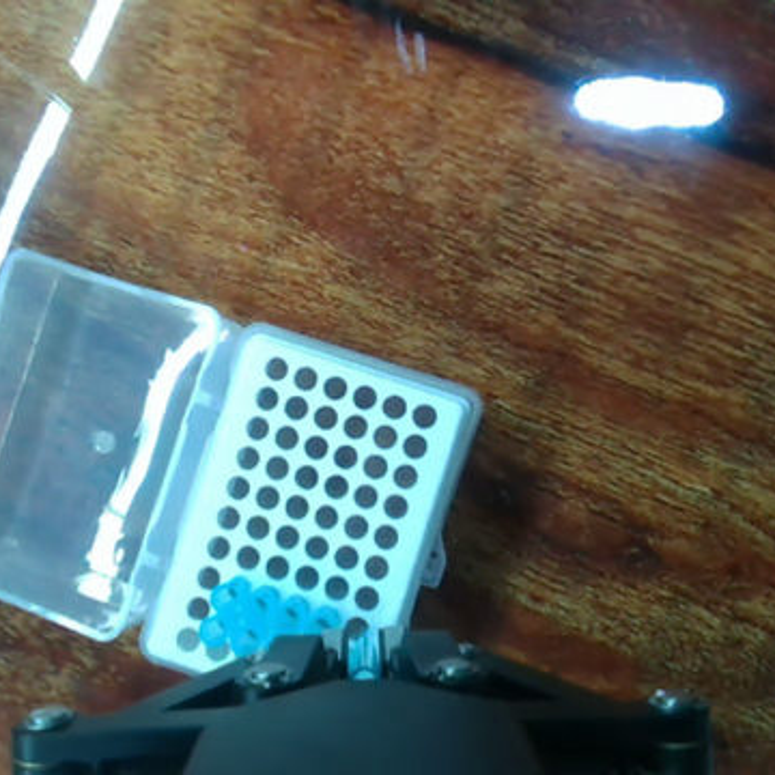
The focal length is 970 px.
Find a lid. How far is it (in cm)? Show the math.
Pixel: (82, 407)
Endpoints: (19, 605), (124, 284)
Size in pixels = √((124 - 19)² + (605 - 284)²) = 338 px
Real size ≈ 13.1 cm
Distance = focal length × real size / size in pixels = 970 × 13.1 / 338 = 37.6 cm
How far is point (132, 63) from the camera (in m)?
0.392
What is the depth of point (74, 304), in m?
0.388
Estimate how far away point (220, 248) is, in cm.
38.6
